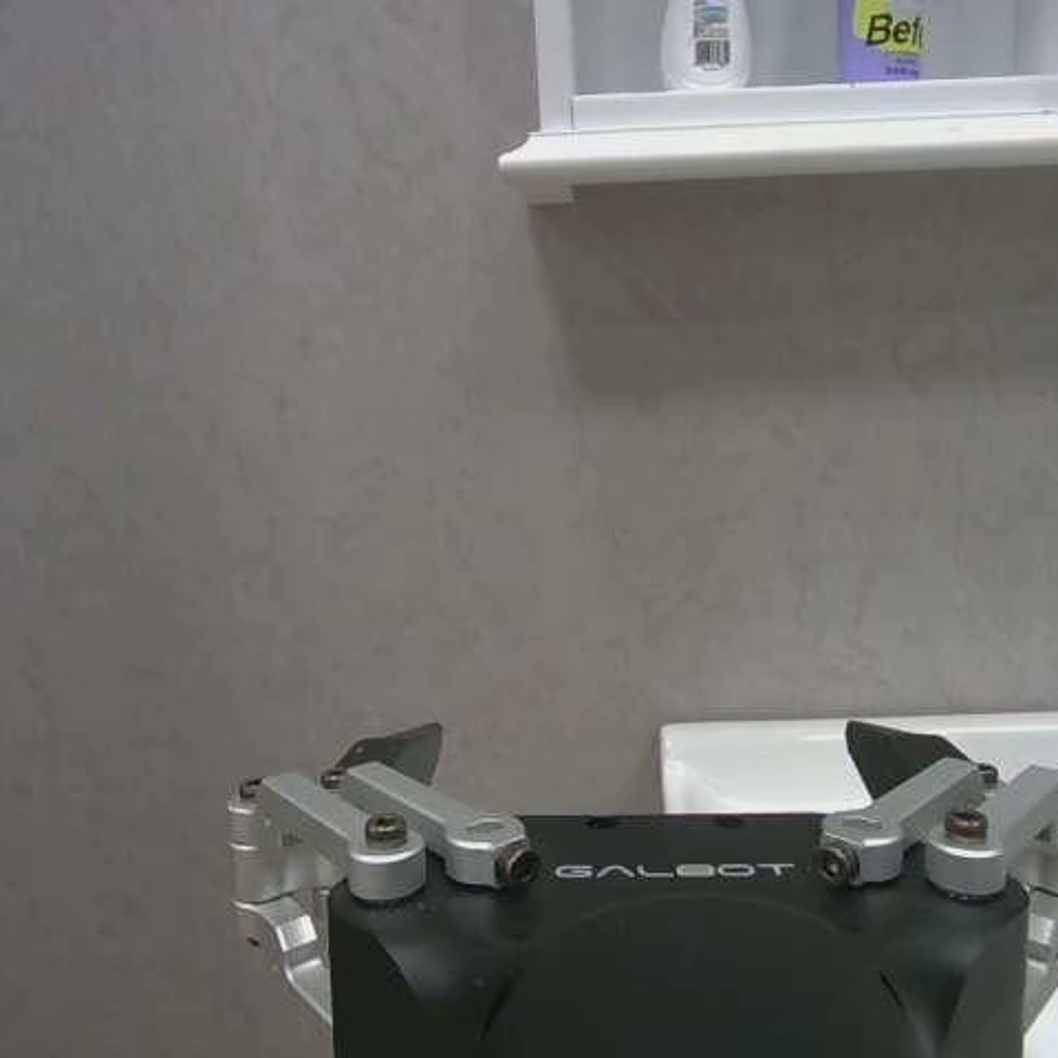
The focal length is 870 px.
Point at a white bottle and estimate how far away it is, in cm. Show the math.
Position in the image: (708, 31)
Endpoints: (662, 45), (750, 45)
Size in pixels = 750 − 662 = 88 px
Real size ≈ 4.7 cm
Distance from the camera = focal length × real size / size in pixels = 870 × 4.7 / 88 = 46.5 cm
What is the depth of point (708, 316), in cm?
56.3
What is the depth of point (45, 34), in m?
0.532
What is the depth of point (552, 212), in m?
0.549
